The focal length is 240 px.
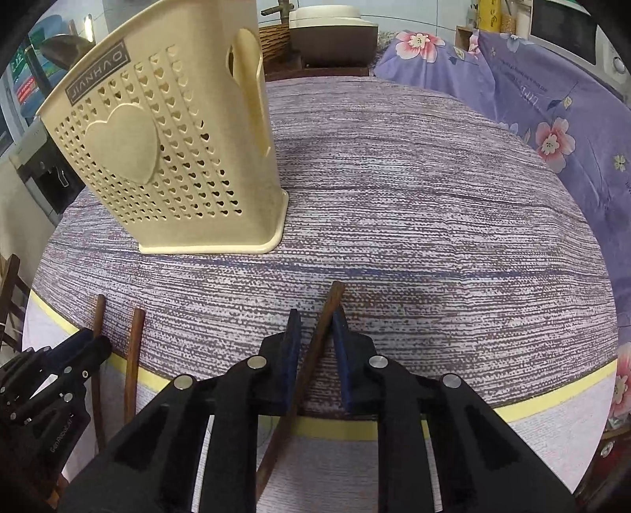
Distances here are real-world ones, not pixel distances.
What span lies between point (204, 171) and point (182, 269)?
3.38 inches

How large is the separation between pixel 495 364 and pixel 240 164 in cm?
17.4

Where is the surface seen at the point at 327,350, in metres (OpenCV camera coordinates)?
(0.006, 0.050, 0.121)

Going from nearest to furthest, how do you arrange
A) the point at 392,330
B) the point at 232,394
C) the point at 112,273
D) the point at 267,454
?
the point at 232,394 → the point at 267,454 → the point at 392,330 → the point at 112,273

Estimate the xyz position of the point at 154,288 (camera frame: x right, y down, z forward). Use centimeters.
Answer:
(-12.1, 2.5, 15.1)

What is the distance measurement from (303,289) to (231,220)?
5.9 cm

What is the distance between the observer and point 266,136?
0.124m

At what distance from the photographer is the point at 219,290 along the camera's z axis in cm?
14.6

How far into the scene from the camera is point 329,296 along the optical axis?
0.447ft

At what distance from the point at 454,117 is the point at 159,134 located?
13.83 inches

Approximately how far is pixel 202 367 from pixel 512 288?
0.202 metres

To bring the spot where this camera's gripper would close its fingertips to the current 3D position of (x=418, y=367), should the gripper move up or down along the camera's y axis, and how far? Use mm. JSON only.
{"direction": "down", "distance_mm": 22}

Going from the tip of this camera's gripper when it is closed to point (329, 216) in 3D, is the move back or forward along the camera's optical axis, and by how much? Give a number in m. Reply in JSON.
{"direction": "forward", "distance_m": 0.044}

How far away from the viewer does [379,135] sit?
236 millimetres

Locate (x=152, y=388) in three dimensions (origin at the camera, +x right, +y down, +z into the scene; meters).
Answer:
(-0.102, 0.083, 0.108)

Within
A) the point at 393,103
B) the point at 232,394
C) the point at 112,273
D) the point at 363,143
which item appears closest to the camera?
the point at 232,394

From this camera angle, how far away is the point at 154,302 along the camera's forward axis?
14.4 centimetres

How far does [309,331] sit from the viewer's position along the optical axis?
0.128 m

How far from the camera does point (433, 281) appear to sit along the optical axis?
136 millimetres

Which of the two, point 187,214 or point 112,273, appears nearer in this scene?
point 187,214

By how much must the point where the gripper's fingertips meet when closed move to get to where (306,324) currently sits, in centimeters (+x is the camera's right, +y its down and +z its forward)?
(-0.7, 0.2, 0.1)

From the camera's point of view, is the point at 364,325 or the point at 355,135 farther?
the point at 355,135

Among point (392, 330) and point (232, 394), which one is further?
point (392, 330)

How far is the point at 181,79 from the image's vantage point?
63 millimetres

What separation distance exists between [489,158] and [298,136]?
0.220 meters

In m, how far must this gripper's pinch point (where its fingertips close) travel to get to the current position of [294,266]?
0.040

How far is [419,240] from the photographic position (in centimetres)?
15.5
